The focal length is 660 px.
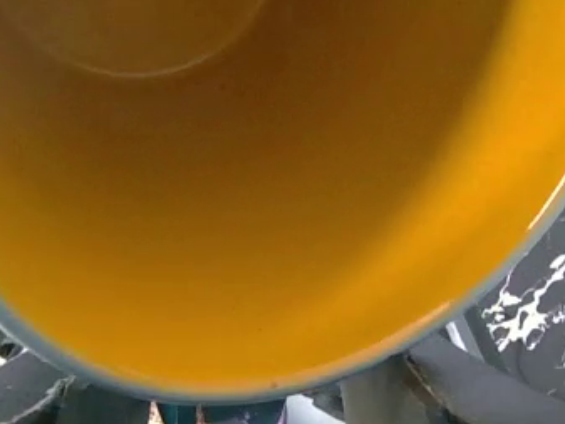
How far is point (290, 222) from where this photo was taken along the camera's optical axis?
113 mm

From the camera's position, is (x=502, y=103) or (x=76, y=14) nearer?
(x=502, y=103)

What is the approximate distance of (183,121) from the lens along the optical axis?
135mm

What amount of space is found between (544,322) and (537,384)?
49 mm

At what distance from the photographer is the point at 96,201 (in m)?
0.11

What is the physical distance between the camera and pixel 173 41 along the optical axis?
0.482ft

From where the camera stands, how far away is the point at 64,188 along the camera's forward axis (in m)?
0.10

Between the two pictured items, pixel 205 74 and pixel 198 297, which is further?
pixel 205 74

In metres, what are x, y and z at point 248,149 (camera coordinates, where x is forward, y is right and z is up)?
(0.128, -0.007, 0.012)

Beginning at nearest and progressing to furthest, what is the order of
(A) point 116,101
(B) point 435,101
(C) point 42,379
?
1. (C) point 42,379
2. (B) point 435,101
3. (A) point 116,101

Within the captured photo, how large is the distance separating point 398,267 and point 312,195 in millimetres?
22

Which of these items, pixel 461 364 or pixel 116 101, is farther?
pixel 116 101

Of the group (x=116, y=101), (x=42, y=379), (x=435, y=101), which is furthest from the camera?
(x=116, y=101)

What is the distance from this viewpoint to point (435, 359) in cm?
9.2

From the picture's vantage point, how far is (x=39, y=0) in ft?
0.44

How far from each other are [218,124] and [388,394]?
6.7cm

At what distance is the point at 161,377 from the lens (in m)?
0.08

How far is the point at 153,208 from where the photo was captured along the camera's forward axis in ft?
0.37

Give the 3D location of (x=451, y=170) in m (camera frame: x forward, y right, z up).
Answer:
(0.105, 0.027, 0.007)

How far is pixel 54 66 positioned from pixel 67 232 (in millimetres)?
51

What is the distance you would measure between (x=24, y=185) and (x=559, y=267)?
1.668 ft

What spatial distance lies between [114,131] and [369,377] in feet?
0.22

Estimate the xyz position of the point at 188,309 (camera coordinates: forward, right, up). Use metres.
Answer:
(0.096, -0.014, -0.014)
